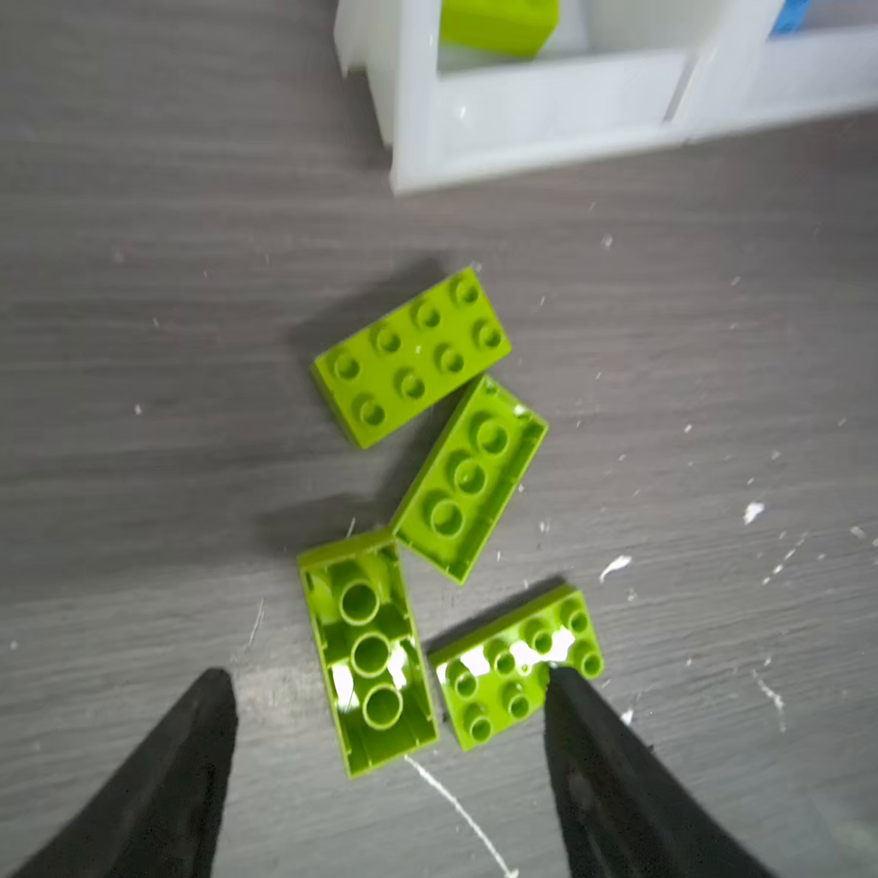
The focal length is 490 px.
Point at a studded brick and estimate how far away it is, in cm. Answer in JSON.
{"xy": [508, 674], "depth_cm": 17.5}
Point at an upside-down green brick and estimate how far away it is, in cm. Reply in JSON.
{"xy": [367, 653], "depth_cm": 15.9}
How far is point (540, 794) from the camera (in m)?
0.192
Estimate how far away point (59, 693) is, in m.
0.153
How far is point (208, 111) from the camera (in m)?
0.168
